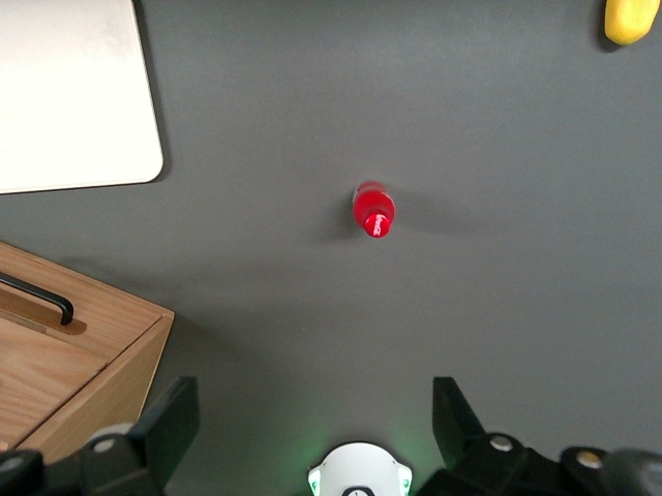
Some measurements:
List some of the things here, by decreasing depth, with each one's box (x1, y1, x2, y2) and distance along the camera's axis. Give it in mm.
- white rectangular board: [0, 0, 163, 193]; 575 mm
- red bottle: [353, 181, 395, 238]; 445 mm
- wooden drawer box: [0, 243, 174, 462]; 432 mm

